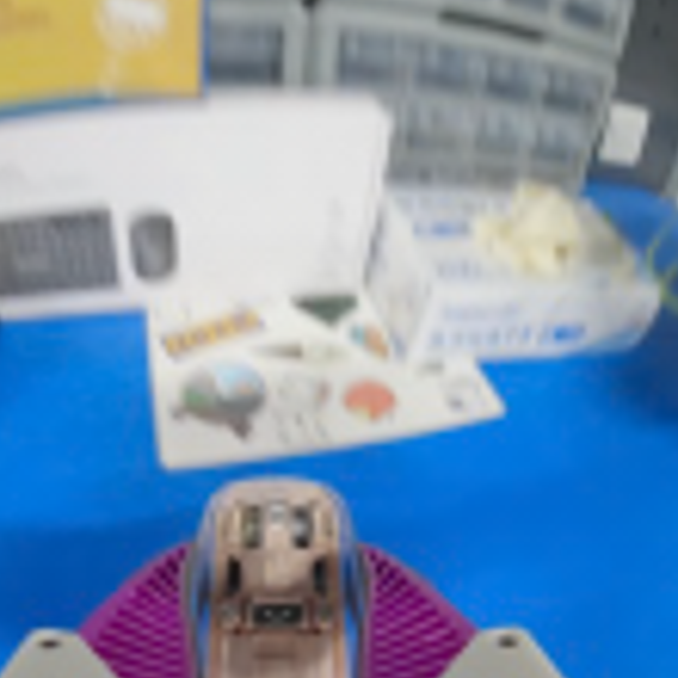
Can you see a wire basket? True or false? false
I'd like the distance from the camera to the spot at pixel (372, 9). Use mm. 323
How far apart are the printed sheet near (317, 379) and the spot at pixel (520, 446) in real space, point to point, in mm? 135
Do you see a white box anywhere? True or false? true
In this picture, how far from the camera is the spot at pixel (101, 21), in mm? 225
